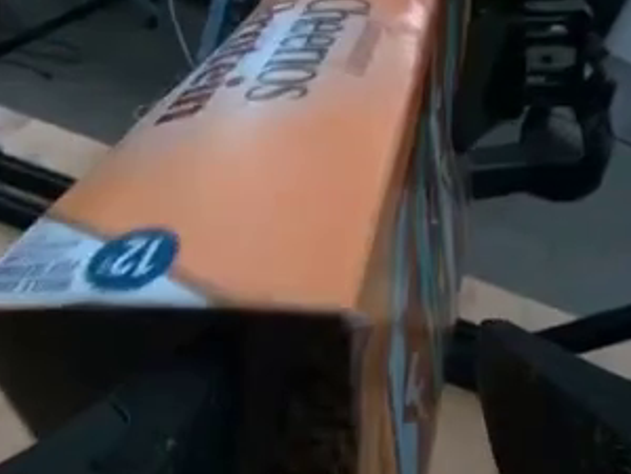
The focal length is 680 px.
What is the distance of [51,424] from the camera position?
10.5 centimetres

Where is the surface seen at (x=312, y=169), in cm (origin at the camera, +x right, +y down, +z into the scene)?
(-0.1, -1.2, 11.7)

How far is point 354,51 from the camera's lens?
158 millimetres

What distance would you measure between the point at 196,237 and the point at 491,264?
2689mm

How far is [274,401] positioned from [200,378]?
0.059 ft

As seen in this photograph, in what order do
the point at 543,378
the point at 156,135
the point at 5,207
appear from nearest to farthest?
the point at 543,378 → the point at 156,135 → the point at 5,207

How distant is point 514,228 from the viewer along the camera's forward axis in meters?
3.039

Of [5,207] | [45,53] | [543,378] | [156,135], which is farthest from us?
[45,53]

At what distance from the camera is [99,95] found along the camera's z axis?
2868mm

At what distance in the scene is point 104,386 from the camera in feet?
0.324

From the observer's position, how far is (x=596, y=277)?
290.5 centimetres

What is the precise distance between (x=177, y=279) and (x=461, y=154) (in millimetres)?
256

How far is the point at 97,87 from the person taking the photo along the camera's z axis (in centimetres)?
291.8

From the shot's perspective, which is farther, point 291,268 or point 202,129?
point 202,129

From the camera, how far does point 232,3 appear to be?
2.884 m

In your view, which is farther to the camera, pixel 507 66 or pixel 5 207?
pixel 5 207

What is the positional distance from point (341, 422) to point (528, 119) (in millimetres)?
335

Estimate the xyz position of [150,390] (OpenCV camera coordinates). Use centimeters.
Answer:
(-1.9, 1.7, 7.7)

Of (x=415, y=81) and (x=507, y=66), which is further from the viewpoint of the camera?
(x=507, y=66)

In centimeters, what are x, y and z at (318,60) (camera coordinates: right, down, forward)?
(0.1, -4.0, 15.4)

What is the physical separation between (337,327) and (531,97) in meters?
0.328

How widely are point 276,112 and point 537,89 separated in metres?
0.283

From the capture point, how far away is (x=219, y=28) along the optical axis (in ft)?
9.573
